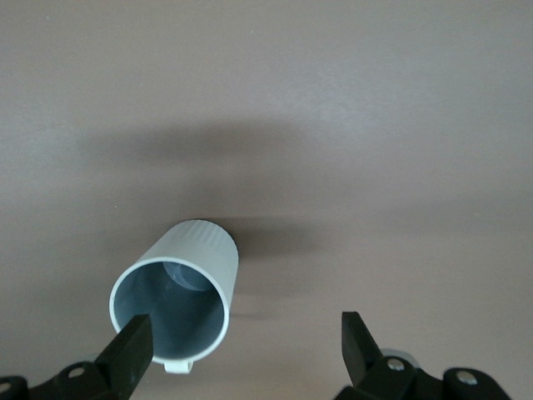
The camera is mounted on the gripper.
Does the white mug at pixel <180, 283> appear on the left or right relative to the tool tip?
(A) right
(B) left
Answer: B
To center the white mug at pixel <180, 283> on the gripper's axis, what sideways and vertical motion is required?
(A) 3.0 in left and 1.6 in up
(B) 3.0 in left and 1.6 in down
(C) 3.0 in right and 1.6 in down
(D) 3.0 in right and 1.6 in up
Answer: B
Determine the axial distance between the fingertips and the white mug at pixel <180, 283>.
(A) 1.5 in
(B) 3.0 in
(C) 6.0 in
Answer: C
